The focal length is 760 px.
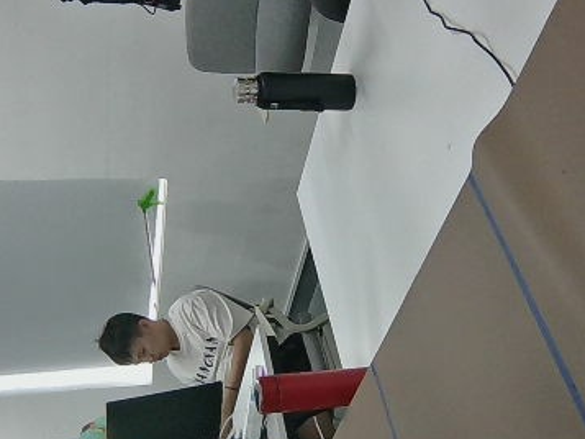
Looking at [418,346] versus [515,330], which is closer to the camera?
[515,330]

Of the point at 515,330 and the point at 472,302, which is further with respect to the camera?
the point at 472,302

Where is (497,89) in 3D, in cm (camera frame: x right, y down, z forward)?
(25.9, -16.5, 95.5)

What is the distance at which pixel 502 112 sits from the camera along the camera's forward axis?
2.451ft

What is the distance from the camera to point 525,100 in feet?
2.33

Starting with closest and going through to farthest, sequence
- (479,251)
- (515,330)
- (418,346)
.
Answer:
(515,330)
(479,251)
(418,346)

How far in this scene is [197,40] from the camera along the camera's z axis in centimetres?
262.3

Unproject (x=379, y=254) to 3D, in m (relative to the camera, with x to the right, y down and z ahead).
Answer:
(0.154, 0.062, 1.341)

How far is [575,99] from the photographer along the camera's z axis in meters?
0.64

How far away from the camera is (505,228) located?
2.462 ft

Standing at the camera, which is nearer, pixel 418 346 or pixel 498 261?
pixel 498 261

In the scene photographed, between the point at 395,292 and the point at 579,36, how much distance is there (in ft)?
2.33

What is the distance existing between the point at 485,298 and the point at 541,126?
0.659 feet

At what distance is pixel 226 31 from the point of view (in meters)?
2.64

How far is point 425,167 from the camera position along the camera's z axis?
115.9cm

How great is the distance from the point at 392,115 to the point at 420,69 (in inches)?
4.74

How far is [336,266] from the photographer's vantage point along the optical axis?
1564 millimetres

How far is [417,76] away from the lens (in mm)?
1176

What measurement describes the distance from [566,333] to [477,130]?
406mm

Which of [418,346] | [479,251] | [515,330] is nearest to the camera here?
[515,330]

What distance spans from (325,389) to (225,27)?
167.3cm

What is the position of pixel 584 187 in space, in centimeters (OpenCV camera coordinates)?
(24.5, -2.7, 63.3)

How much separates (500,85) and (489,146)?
0.21 metres
